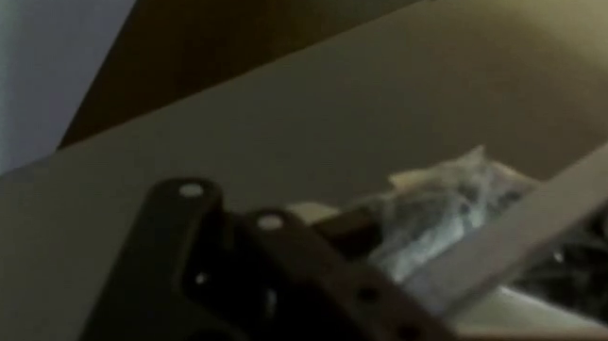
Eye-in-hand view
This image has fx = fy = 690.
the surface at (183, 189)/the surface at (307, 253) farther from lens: The surface at (183, 189).
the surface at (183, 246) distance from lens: 4.4 inches.
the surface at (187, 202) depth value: 4.9 inches.
